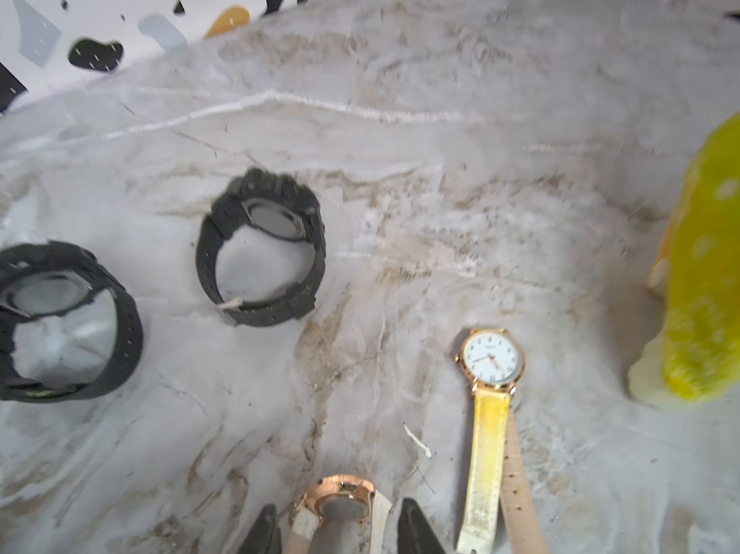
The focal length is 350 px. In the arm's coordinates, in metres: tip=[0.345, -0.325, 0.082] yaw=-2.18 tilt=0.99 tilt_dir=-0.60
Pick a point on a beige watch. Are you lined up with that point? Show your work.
Beige watch: at (344, 497)
Going straight down, the gripper lands at: (334, 526)
Error right in the picture ≈ 0.004 m
Error up in the picture ≈ 0.010 m
Picture right, in the arm's axes = (cos(yaw), sin(yaw)) = (cos(-2.18), sin(-2.18)) = (-0.572, -0.820)
Picture up, in the arm's axes = (-sin(yaw), cos(yaw)) = (0.820, -0.572)
Move = error right × picture right + error up × picture up = 0.004 × (-0.572, -0.820) + 0.010 × (0.820, -0.572) = (0.006, -0.009) m
New position = tip + move = (0.345, -0.325) + (0.006, -0.009) = (0.351, -0.334) m
Distance to move = √(0.006² + (-0.009)²) = 0.011 m
Lined up (within 0.02 m)? 0.011 < 0.02, so yes
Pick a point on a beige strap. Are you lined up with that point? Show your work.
Beige strap: at (530, 551)
Going straight down, the gripper lands at: (334, 526)
Error right in the picture ≈ 0.081 m
Error up in the picture ≈ -0.009 m
Picture right, in the arm's axes = (cos(yaw), sin(yaw)) = (cos(-2.18), sin(-2.18)) = (-0.572, -0.820)
Picture up, in the arm's axes = (-sin(yaw), cos(yaw)) = (0.820, -0.572)
Move = error right × picture right + error up × picture up = 0.081 × (-0.572, -0.820) + (-0.009) × (0.820, -0.572) = (-0.054, -0.061) m
New position = tip + move = (0.345, -0.325) + (-0.054, -0.061) = (0.291, -0.386) m
Distance to move = √((-0.054)² + (-0.061)²) = 0.081 m
Lined up (within 0.02 m)? 0.081 ≥ 0.02, so no
